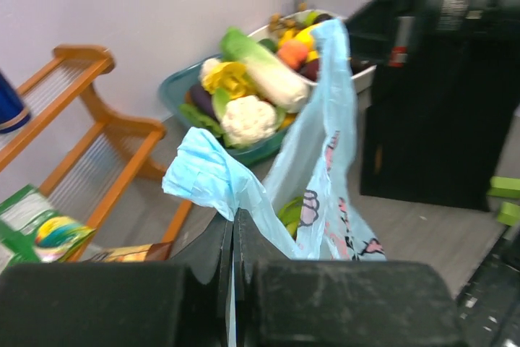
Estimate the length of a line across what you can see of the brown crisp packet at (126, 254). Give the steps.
Actual span ≈ 12.5 cm
Edge pixels: (90, 258), (170, 250)
Span in the image = √((170 − 90)² + (258 − 250)²) = 80 px
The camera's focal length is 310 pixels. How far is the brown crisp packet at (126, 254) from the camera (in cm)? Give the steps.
Distance = focal length × actual span / span in the image = 310 × 12.5 / 80 = 48.4 cm
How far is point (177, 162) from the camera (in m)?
0.125
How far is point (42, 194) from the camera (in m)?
0.484
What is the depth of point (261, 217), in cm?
15.0
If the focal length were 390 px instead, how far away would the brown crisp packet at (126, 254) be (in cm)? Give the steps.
Distance = focal length × actual span / span in the image = 390 × 12.5 / 80 = 60.9 cm
